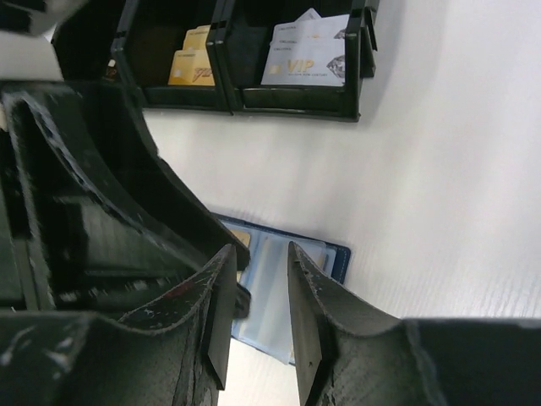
* **the gold card located at (190, 63) range from camera:** 37.2 centimetres.
* **straight-line distance the surface at (368, 50) to the holder located at (275, 283):** 20.8 centimetres.
* **est. distance the gold card located at (190, 63) to the white VIP card located at (308, 52):** 14.1 centimetres.
* **the holder located at (275, 283) camera range:** 28.6 centimetres.
* **shallower of the white VIP card located at (308, 52) and the surface at (85, 190):** The surface at (85, 190).
* **the surface at (358, 142) distance from lens:** 28.8 centimetres.
* **the surface at (357, 241) observed depth:** 27.0 centimetres.
